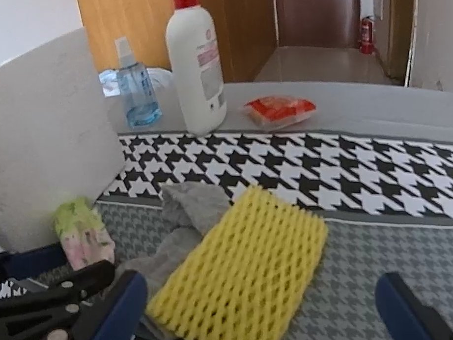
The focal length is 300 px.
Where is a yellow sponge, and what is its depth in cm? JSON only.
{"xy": [231, 301], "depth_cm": 15.6}
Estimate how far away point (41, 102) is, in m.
0.19
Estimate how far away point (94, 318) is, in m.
0.08
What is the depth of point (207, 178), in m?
0.28
